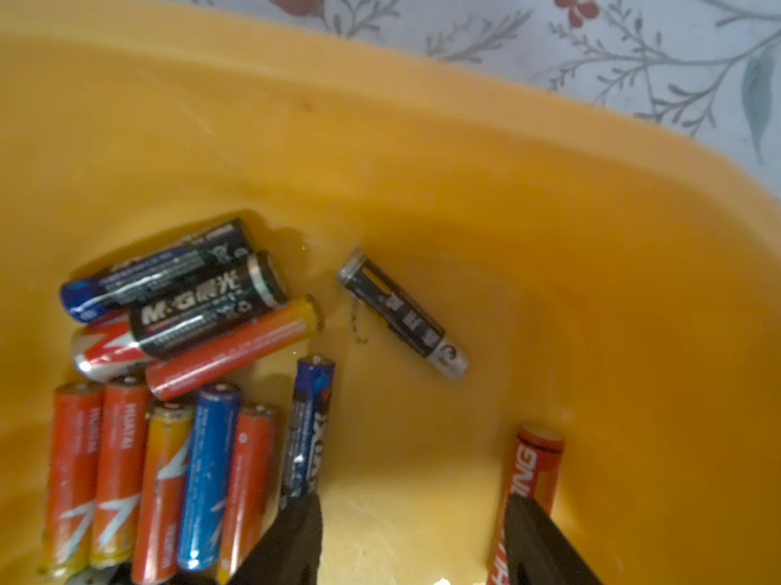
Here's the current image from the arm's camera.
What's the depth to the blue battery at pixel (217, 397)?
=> 9.4 cm.
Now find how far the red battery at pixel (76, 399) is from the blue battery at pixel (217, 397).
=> 3.0 cm.
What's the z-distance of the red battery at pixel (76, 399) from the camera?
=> 8.8 cm.
